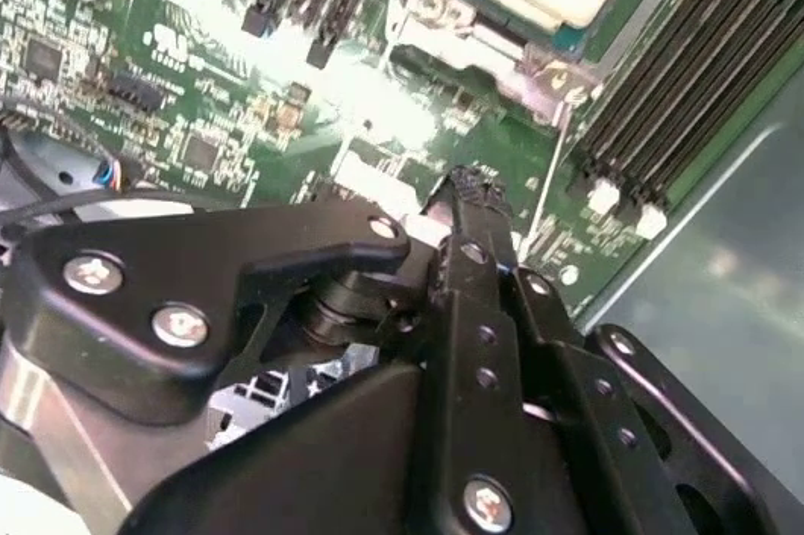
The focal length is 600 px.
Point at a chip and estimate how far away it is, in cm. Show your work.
Position in the image: (41, 59)
Opposite edges: (25, 51), (59, 68)
Span in the image = √((59 - 25)² + (68 - 51)²) = 38 px
Real span ≈ 1.2 cm
Depth = focal length × real span / span in the image = 600 × 1.2 / 38 = 18.9 cm
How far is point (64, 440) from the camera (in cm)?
6.5
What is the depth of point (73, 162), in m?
0.236
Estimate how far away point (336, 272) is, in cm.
10.6
